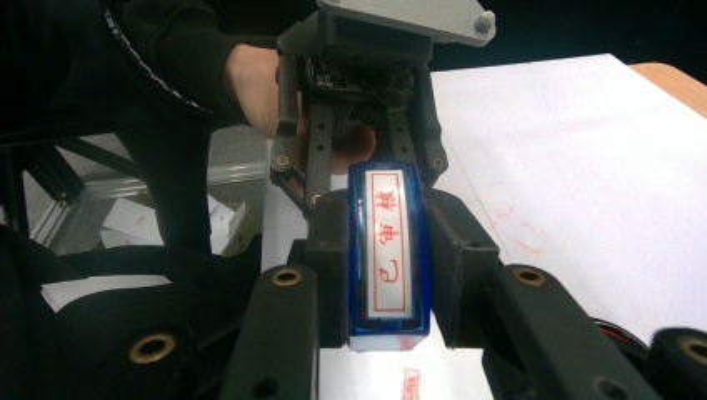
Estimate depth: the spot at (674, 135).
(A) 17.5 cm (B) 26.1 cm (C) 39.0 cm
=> C
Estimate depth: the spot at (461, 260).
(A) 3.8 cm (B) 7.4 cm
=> B
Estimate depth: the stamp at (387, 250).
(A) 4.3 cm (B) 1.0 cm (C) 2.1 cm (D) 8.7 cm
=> D
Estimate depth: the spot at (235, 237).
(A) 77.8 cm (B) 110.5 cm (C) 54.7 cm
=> B
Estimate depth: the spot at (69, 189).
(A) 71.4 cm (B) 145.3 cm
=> B
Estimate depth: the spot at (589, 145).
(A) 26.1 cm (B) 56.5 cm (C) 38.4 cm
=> C
